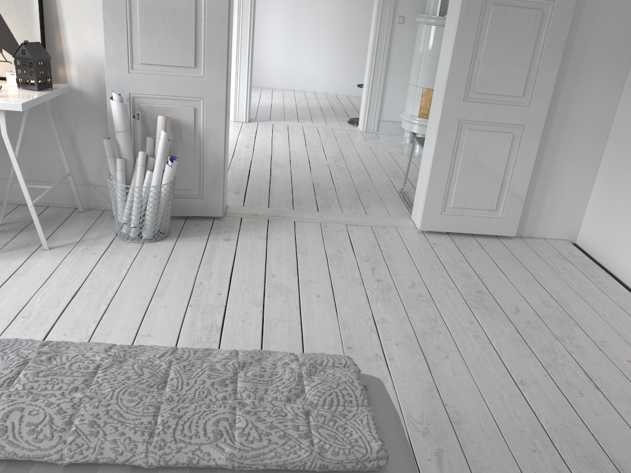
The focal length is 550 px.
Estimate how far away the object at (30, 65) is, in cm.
290.4
